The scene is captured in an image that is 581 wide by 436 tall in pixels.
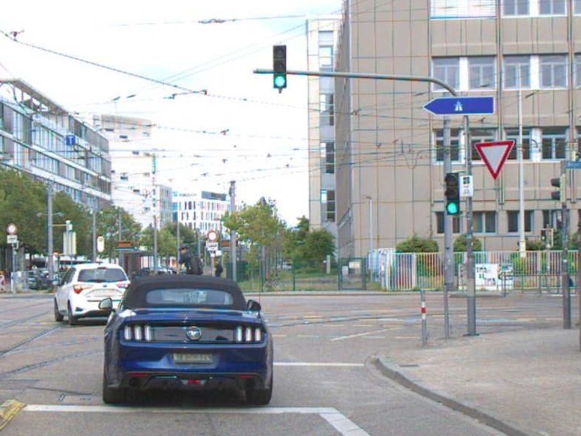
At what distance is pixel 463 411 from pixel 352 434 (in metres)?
2.36

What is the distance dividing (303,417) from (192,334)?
4.61ft

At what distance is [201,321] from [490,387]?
4003mm

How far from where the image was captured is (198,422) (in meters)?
11.8

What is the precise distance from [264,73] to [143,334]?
40.2ft

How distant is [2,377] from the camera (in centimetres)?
1639

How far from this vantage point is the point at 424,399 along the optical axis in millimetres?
14209

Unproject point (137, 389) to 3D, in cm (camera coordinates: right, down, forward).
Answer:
(-159, 170, 1245)

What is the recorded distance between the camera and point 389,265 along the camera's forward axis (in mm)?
67272

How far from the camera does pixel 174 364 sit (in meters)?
12.3

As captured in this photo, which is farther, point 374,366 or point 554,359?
point 374,366

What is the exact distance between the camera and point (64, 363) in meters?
18.4

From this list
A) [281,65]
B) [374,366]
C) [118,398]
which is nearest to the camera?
[118,398]

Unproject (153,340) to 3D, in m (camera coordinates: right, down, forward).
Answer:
(-1.42, 1.21, 12.43)

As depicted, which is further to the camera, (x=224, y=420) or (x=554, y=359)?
(x=554, y=359)

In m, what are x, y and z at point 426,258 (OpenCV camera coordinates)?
(7.68, 2.17, 68.77)

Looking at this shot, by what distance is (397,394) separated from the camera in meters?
14.7

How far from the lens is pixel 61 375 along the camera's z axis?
54.0 feet

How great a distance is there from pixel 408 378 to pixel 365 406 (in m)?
3.04

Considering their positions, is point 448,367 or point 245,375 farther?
point 448,367

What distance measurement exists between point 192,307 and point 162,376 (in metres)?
0.92

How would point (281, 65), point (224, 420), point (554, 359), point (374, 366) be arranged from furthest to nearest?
point (281, 65), point (374, 366), point (554, 359), point (224, 420)

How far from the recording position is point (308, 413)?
41.4 feet
